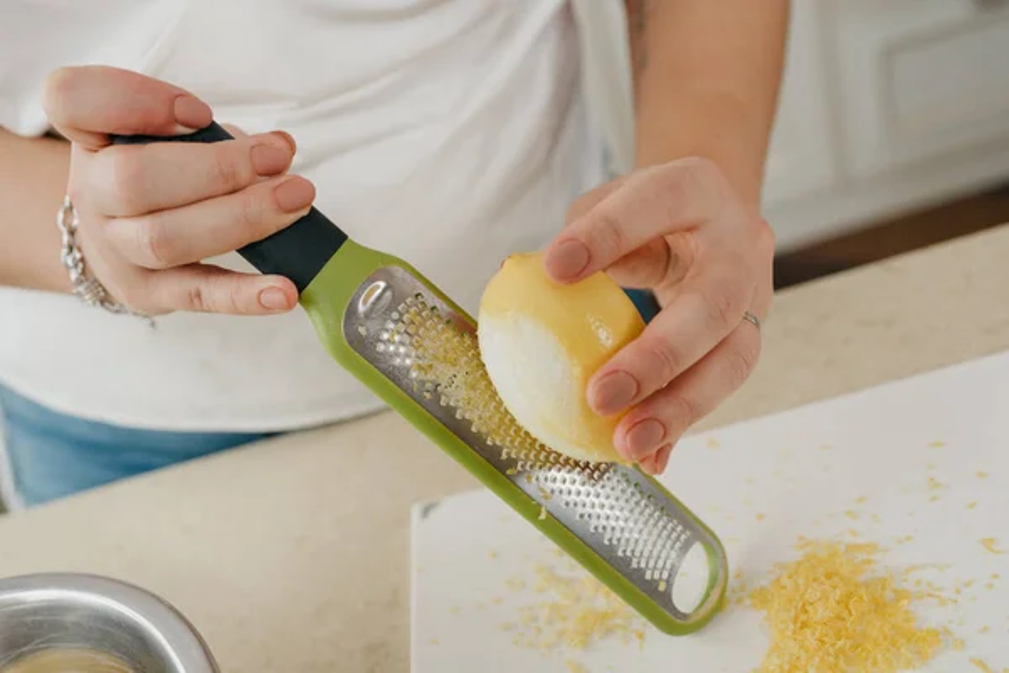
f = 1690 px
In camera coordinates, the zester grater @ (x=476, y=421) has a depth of 61.9 centimeters.
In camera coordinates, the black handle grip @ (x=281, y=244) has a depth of 58.9 centimeters.
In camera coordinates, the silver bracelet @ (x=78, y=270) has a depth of 66.8 centimeters.
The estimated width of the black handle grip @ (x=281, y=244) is 2.9 centimeters.
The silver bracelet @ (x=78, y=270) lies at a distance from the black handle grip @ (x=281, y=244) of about 12.0 centimeters.
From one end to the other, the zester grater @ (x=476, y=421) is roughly 28.2 centimeters.
